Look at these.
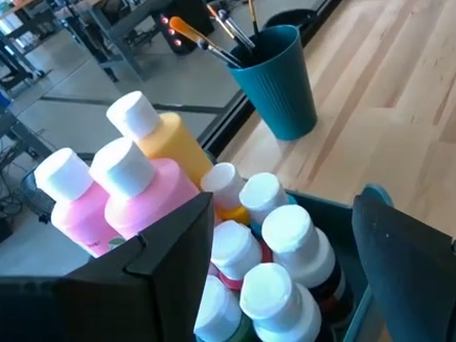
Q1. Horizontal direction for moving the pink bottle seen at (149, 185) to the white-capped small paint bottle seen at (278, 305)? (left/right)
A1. Right

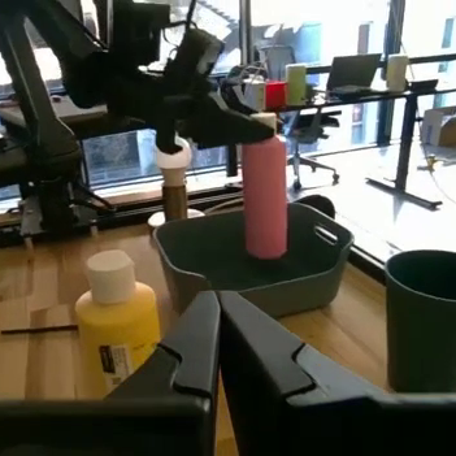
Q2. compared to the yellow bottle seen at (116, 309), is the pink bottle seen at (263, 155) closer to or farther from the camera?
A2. Farther

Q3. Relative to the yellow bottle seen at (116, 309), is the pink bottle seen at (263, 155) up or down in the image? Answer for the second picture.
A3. Up

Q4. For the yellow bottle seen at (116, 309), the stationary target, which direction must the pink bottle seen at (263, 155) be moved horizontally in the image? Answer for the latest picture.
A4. Left

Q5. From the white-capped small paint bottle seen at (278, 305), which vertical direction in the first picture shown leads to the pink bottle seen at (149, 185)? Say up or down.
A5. Up

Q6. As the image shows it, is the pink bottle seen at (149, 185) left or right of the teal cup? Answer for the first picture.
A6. Left

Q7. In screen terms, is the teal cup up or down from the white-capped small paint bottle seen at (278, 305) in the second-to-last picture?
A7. Up

